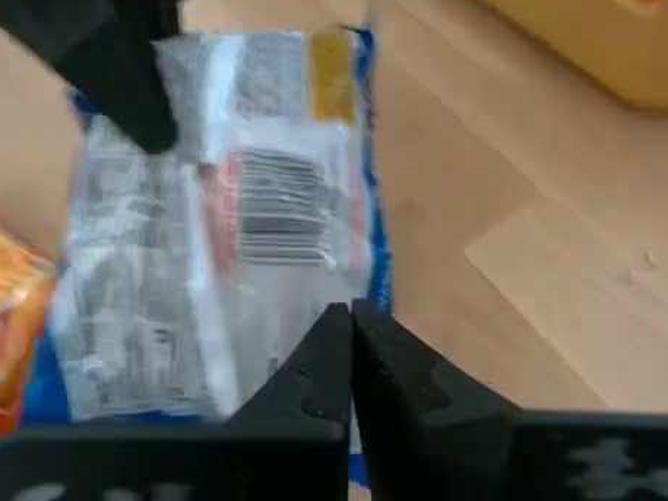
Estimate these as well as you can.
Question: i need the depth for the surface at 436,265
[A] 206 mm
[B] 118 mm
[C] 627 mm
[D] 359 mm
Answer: [A]

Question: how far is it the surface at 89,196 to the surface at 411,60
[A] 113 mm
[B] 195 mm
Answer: [B]

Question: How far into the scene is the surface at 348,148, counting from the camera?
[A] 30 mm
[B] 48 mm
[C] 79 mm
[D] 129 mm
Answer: [D]

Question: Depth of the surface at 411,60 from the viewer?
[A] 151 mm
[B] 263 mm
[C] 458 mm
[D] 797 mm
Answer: [B]

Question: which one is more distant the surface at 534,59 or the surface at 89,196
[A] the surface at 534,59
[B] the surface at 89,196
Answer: [A]

